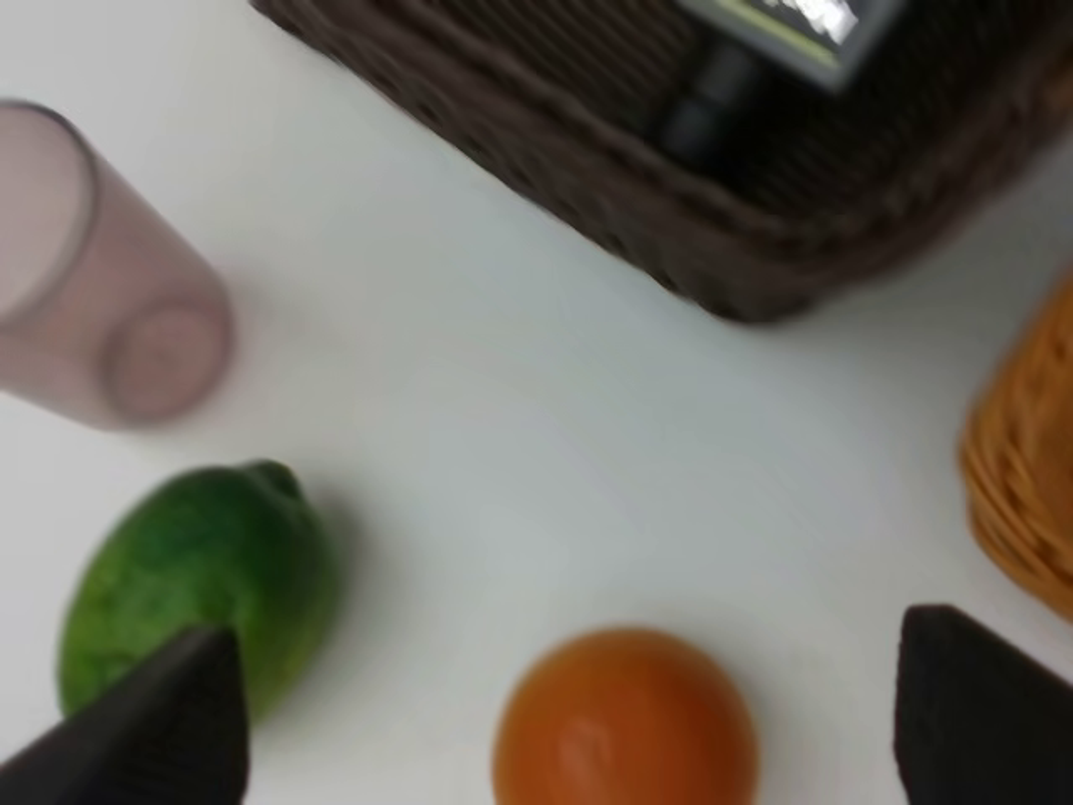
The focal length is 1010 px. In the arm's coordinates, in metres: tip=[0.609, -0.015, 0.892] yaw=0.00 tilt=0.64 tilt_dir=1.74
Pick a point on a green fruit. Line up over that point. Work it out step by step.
Green fruit: at (185, 581)
Where the gripper would land: (621, 660)
Gap right in the picture ≈ -0.110 m
Gap up in the picture ≈ 0.020 m
Picture right, in the arm's axes = (cos(yaw), sin(yaw)) = (cos(0.00), sin(0.00)) = (1.000, 0.000)
Picture up, in the arm's axes = (-sin(yaw), cos(yaw)) = (0.000, 1.000)
Move = gap right · picture right + gap up · picture up = -0.110 · (1.000, 0.000) + 0.020 · (0.000, 1.000) = (-0.110, 0.020) m
Target = tip + move = (0.609, -0.015) + (-0.110, 0.020) = (0.499, 0.005) m
Distance to move = √((-0.110)² + 0.020²) = 0.112 m
Lined up to begin with (within 0.02 m)? 0.112 ≥ 0.02, so no
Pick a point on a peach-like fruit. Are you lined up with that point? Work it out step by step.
Peach-like fruit: at (626, 720)
Where the gripper would land: (621, 660)
Gap right in the picture ≈ 0.001 m
Gap up in the picture ≈ -0.014 m
Picture right, in the arm's axes = (cos(yaw), sin(yaw)) = (cos(0.00), sin(0.00)) = (1.000, 0.000)
Picture up, in the arm's axes = (-sin(yaw), cos(yaw)) = (0.000, 1.000)
Move = gap right · picture right + gap up · picture up = 0.001 · (1.000, 0.000) + (-0.014) · (0.000, 1.000) = (0.001, -0.014) m
Target = tip + move = (0.609, -0.015) + (0.001, -0.014) = (0.610, -0.029) m
Distance to move = √(0.001² + (-0.014)²) = 0.014 m
Lined up (within 0.02 m)? 0.014 < 0.02, so yes
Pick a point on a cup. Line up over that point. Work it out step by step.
Cup: at (84, 267)
Where the gripper would land: (621, 660)
Gap right in the picture ≈ -0.137 m
Gap up in the picture ≈ 0.101 m
Picture right, in the arm's axes = (cos(yaw), sin(yaw)) = (cos(0.00), sin(0.00)) = (1.000, 0.000)
Picture up, in the arm's axes = (-sin(yaw), cos(yaw)) = (0.000, 1.000)
Move = gap right · picture right + gap up · picture up = -0.137 · (1.000, 0.000) + 0.101 · (0.000, 1.000) = (-0.137, 0.101) m
Target = tip + move = (0.609, -0.015) + (-0.137, 0.101) = (0.472, 0.086) m
Distance to move = √((-0.137)² + 0.101²) = 0.170 m
Lined up to begin with (within 0.02 m)? 0.170 ≥ 0.02, so no
